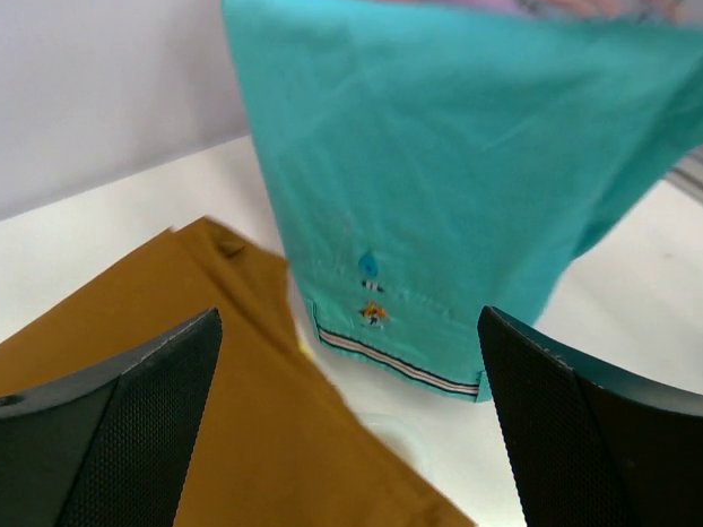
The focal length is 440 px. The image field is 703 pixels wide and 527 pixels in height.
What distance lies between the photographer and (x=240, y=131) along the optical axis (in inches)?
27.94

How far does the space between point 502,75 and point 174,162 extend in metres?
0.573

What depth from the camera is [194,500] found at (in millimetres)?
259

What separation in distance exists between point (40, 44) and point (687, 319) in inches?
31.38

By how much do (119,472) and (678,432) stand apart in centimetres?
9.5

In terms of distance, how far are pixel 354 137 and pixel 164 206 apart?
0.425 m

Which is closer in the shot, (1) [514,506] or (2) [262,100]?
(2) [262,100]

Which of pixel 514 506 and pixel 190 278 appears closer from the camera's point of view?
pixel 190 278

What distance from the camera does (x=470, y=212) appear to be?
0.266 m

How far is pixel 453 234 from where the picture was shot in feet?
0.920

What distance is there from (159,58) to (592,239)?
1.860ft

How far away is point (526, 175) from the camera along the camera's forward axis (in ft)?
0.774

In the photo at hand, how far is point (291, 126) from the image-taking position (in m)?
0.306

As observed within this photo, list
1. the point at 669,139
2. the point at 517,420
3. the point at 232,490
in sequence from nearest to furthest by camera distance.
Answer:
the point at 517,420 < the point at 669,139 < the point at 232,490

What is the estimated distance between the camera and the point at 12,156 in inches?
22.29

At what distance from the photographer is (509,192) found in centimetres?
24.6

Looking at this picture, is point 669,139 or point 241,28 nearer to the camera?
point 669,139

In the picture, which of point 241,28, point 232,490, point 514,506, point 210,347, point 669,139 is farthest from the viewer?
point 514,506

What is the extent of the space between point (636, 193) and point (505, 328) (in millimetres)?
145

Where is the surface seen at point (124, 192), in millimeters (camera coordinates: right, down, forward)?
(-325, -102, 632)

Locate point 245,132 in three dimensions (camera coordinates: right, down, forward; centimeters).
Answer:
(-17.1, -21.2, 71.6)

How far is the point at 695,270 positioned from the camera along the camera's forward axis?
1.745 ft

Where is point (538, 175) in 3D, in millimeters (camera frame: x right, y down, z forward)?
(99, -46, 232)
